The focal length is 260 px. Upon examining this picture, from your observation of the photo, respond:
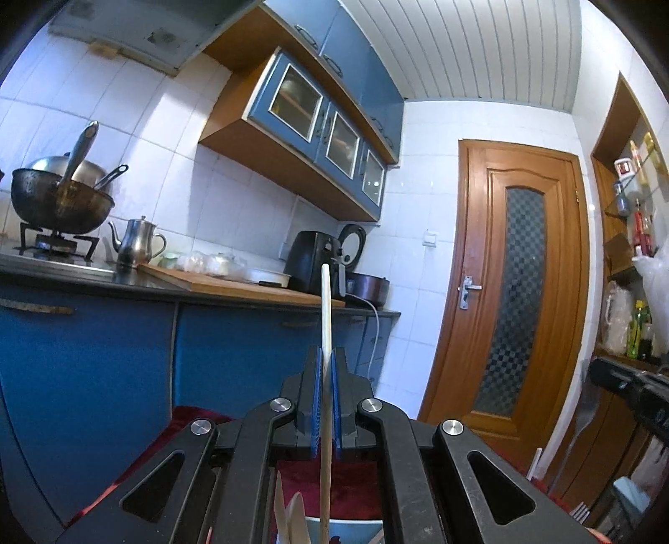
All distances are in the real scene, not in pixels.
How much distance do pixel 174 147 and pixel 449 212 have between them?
56.72 inches

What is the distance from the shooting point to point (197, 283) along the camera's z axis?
0.439 meters

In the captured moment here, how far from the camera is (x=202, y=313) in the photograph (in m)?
0.469

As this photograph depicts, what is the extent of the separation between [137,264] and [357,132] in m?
1.199

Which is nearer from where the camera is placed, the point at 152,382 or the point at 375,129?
the point at 152,382

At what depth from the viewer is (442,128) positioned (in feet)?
4.637

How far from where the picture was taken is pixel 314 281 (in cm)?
110.2

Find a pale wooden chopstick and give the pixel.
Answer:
(325, 318)

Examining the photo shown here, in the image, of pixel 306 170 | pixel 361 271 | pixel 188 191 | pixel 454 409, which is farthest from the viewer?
pixel 361 271

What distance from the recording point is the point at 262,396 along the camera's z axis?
2.105 feet

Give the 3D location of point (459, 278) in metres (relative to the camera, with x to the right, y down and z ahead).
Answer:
(0.714, -0.046, 1.288)

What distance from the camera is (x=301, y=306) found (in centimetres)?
72.2

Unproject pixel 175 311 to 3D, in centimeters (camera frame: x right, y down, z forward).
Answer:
(-28.7, 4.8, 42.1)

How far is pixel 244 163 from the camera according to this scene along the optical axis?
1.016 m

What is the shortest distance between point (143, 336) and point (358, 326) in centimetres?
84.9

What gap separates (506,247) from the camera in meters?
1.164

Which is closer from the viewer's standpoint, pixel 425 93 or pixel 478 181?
pixel 478 181

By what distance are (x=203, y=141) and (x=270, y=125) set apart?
0.302 m
